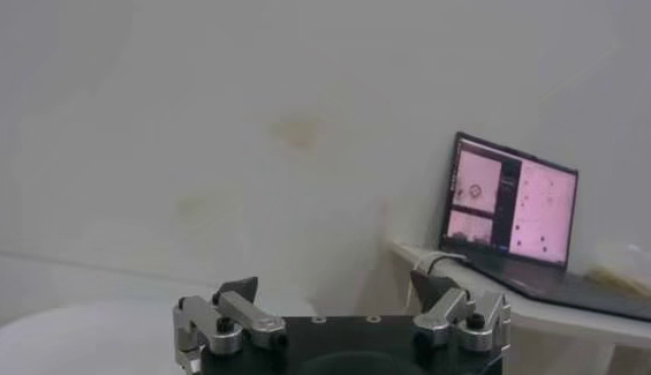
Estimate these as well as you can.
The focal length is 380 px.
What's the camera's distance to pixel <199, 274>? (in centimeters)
70.1 cm.
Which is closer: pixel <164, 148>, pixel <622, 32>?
Pixel <164, 148>.
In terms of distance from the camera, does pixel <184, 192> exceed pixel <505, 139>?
No.
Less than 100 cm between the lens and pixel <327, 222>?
Yes.
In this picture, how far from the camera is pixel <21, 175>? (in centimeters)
60.9 cm.
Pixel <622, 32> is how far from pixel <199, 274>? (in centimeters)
113.3 cm.
